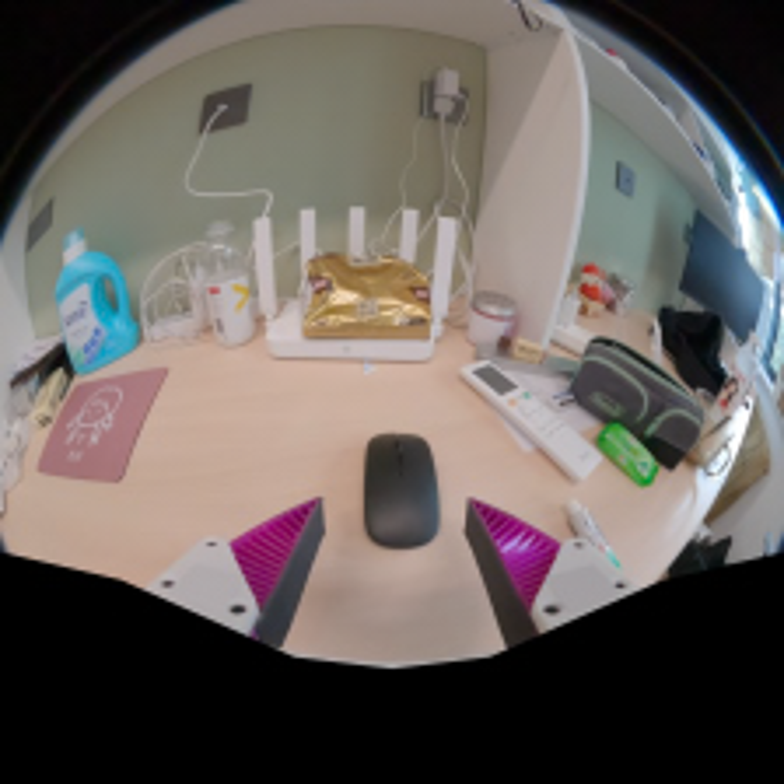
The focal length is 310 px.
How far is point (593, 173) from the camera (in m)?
0.462
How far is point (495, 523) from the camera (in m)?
0.125
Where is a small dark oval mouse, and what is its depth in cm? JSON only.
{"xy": [400, 488], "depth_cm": 22.4}
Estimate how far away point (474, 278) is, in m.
0.547
